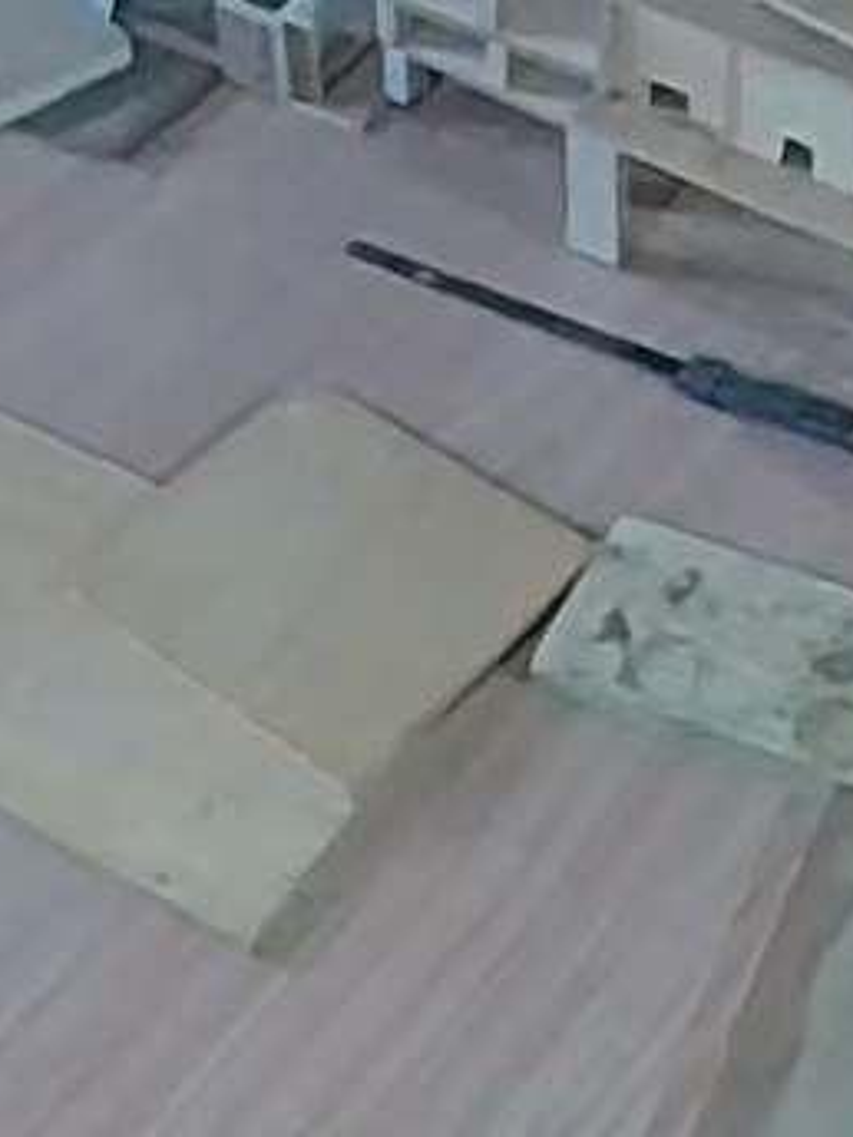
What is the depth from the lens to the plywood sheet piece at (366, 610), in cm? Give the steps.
Edge pixels: (185, 466), (484, 674)
True size across the view ~ 16.1 cm
Size in the image = sqrt((484 - 185)**2 + (674 - 466)**2) = 364 px
Focal length ~ 2130 px
Distance from the camera = focal length * true size / size in the image = 2130 * 16.1 / 364 = 94.2 cm
